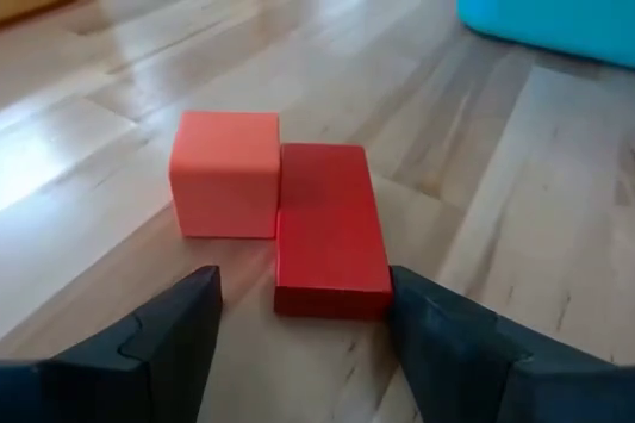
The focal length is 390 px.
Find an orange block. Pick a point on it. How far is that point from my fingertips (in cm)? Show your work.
Where the fingertips would meet: pixel (306, 285), depth ~ 11.0 cm
Orange block: pixel (224, 159), depth ~ 10.1 cm
Forward = object depth - fingertip depth = 10.1 - 11.0 = -0.9 cm
Right of the fingertips ~ -2.2 cm
Down from the fingertips ~ -3.4 cm
Total distance = sqrt(forward**2 + right**2 + down**2) = sqrt((-0.9)**2 + (-2.2)**2 + (-3.4)**2) = 4.1 cm
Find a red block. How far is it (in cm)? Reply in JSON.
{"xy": [332, 273], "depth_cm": 9.6}
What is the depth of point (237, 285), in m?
0.107
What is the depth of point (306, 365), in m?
0.092
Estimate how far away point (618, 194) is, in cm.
13.5
